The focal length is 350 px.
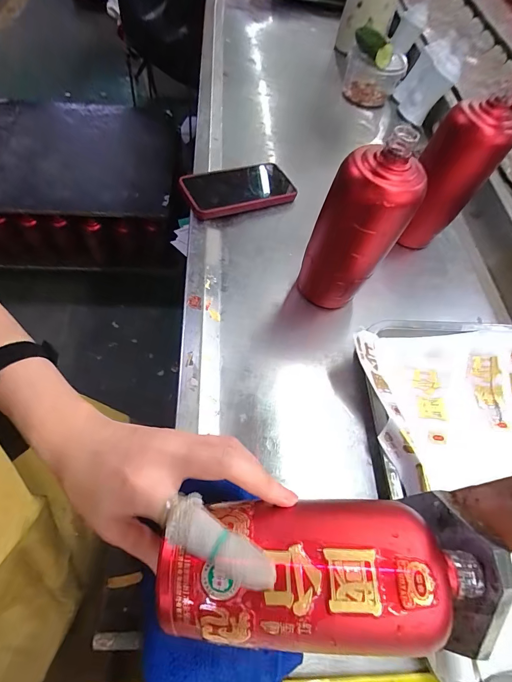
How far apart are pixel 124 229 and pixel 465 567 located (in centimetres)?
114.1

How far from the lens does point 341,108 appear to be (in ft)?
2.692

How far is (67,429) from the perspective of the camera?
0.787ft

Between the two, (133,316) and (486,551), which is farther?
(133,316)

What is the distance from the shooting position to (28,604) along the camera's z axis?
0.249 m

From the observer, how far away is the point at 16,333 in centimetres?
30.9

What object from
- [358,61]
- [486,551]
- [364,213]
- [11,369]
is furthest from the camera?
[358,61]

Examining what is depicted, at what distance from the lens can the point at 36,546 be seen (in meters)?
0.237

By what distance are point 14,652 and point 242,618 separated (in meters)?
0.218

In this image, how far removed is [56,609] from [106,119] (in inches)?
57.42

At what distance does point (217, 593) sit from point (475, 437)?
33.1cm

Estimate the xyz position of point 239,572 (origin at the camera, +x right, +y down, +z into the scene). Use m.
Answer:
(-0.009, 0.125, 0.180)

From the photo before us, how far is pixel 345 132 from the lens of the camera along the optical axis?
2.823ft

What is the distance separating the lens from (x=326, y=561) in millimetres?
188

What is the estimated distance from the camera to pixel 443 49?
2.504 ft

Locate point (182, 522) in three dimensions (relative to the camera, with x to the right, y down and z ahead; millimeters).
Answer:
(-41, 102, 186)

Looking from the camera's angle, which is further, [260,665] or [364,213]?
[364,213]

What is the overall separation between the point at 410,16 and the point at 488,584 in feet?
3.805

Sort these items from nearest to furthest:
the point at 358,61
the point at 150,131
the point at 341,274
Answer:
the point at 341,274
the point at 358,61
the point at 150,131

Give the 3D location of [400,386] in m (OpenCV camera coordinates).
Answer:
(0.159, 0.054, 0.411)

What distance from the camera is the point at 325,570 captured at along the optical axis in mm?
186

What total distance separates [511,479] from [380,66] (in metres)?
0.814
